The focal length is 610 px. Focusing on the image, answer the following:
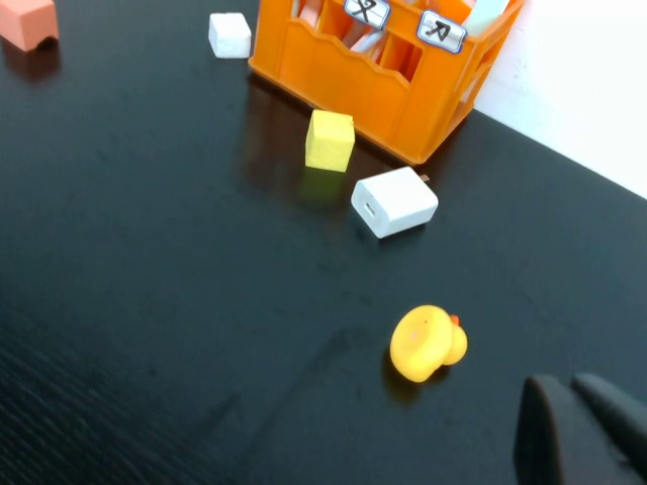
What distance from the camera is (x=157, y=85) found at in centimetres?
53.6

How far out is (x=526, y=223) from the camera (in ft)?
1.727

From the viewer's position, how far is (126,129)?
0.494m

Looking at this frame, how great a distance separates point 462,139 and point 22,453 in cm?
44.4

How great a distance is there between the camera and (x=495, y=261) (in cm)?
49.0

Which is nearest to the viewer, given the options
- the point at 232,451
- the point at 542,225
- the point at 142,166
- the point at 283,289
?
the point at 232,451

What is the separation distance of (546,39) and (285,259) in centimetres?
31.6

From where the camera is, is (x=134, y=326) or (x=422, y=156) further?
(x=422, y=156)

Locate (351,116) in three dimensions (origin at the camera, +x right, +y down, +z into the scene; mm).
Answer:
(25, -117, 513)

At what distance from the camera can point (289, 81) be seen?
561mm

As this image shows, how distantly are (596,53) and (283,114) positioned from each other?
27.7cm

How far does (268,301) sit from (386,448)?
0.123 m

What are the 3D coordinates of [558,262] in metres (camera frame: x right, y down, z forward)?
(0.194, 0.005, 0.505)

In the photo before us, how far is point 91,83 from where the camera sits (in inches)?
20.45

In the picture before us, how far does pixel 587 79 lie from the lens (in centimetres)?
55.2

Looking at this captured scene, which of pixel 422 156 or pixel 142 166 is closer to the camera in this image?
pixel 142 166

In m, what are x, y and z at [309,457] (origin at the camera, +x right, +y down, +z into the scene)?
(-0.007, 0.116, 0.356)

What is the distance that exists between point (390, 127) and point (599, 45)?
0.631 ft

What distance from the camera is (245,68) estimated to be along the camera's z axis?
58.0 cm

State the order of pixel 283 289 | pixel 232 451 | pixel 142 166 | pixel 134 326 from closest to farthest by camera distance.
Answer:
pixel 232 451 < pixel 134 326 < pixel 283 289 < pixel 142 166

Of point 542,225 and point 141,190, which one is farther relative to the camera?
point 542,225

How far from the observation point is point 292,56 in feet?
1.779

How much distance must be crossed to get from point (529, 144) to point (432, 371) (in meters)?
0.310
